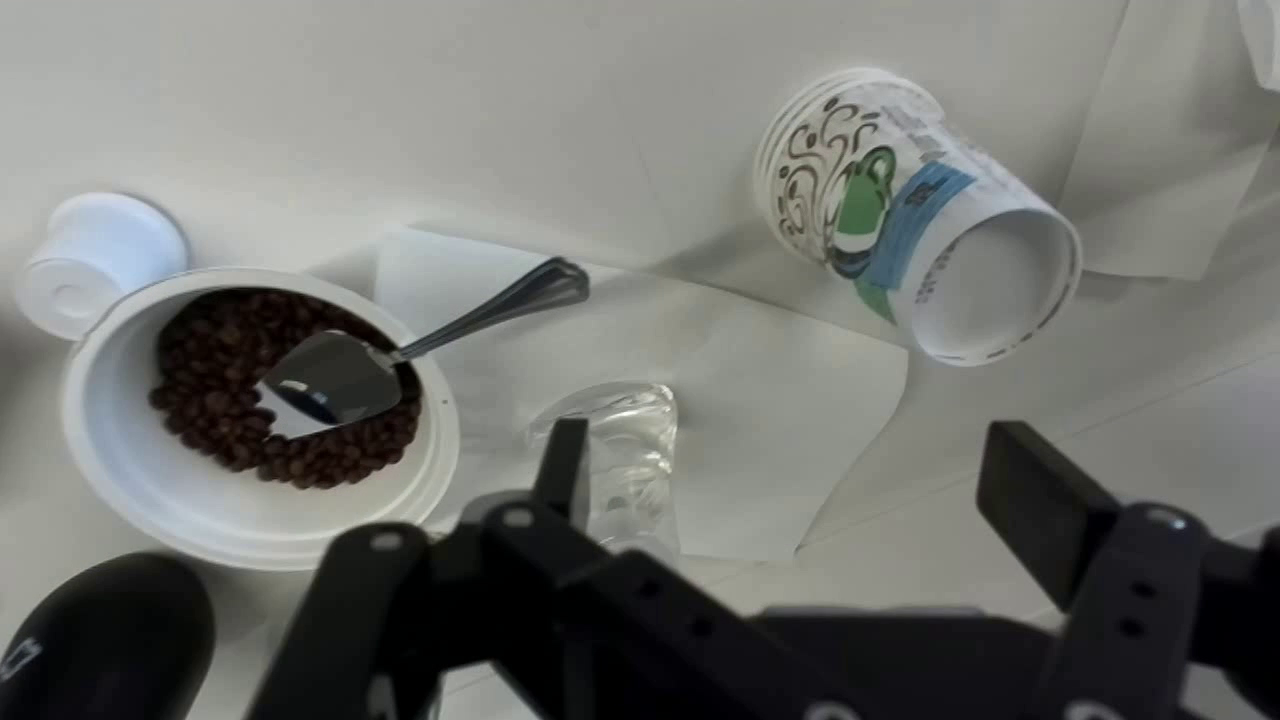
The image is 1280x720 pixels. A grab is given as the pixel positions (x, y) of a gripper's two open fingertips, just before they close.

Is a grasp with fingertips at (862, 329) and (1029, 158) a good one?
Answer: Yes

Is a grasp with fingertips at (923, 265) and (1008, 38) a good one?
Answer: No

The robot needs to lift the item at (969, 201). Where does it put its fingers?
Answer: [[861, 334], [1033, 150]]

